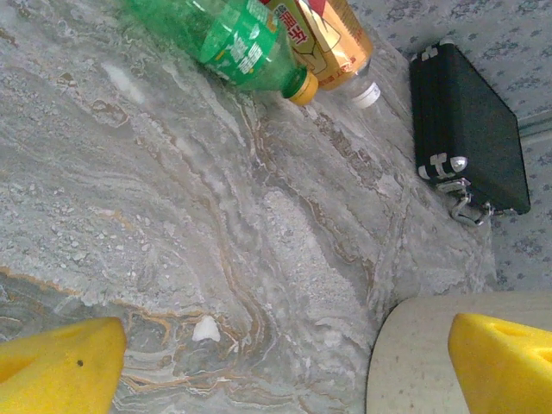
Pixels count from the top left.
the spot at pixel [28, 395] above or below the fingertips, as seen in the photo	below
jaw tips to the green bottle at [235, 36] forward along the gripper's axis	19.3cm
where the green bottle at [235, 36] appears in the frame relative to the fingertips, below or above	above
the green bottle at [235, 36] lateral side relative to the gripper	left
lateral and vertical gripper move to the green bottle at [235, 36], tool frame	3.5cm to the left and 7.8cm up
